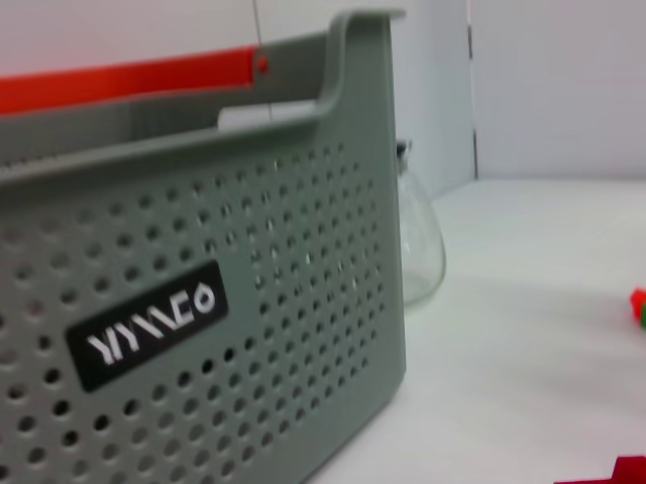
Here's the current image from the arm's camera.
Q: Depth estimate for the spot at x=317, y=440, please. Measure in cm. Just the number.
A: 27.1
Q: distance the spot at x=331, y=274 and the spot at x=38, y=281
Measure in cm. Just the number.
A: 12.8
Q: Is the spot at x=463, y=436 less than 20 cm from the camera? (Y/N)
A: N
